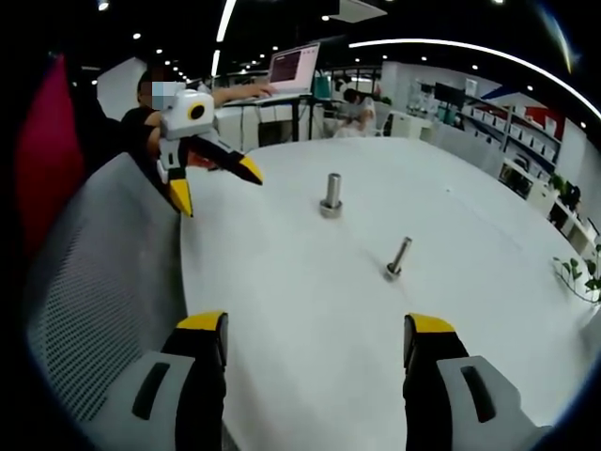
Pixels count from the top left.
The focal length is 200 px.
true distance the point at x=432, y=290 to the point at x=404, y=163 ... 481 millimetres
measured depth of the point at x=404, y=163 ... 557 millimetres
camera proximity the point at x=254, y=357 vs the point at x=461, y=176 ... The point at x=254, y=357
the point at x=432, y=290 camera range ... 202 millimetres
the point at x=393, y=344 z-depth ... 156 millimetres
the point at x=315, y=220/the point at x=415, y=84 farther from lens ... The point at x=415, y=84
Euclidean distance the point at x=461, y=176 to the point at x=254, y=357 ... 796 millimetres
